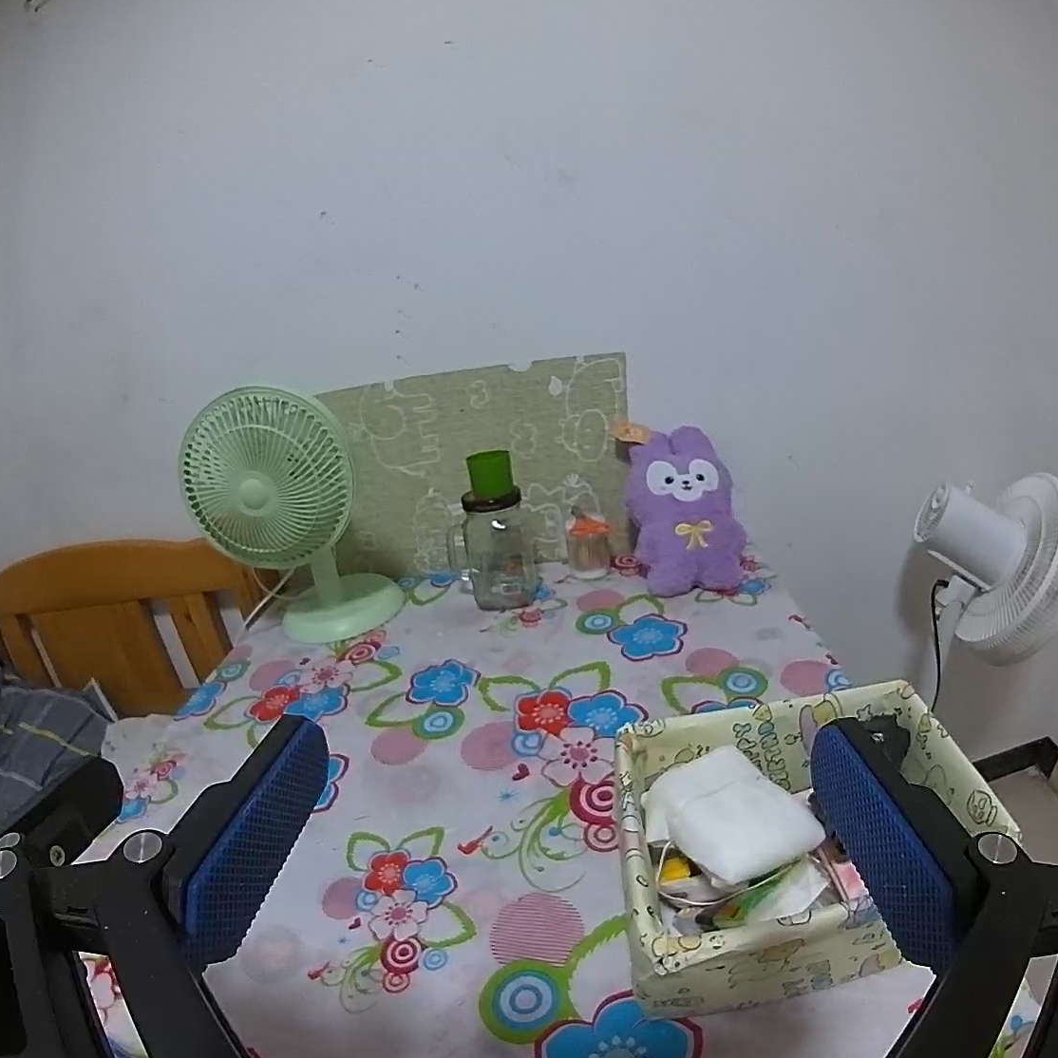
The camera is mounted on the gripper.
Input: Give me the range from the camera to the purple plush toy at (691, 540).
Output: By my estimate, the purple plush toy at (691, 540) is 69.1 centimetres from the camera.
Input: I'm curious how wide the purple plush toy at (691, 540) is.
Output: The estimated width of the purple plush toy at (691, 540) is 12.4 centimetres.
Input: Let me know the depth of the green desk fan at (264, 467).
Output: Looking through the camera, the green desk fan at (264, 467) is about 56.0 centimetres away.
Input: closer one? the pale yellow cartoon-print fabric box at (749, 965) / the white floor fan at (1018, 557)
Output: Of the pale yellow cartoon-print fabric box at (749, 965) and the white floor fan at (1018, 557), nearest the camera position is the pale yellow cartoon-print fabric box.
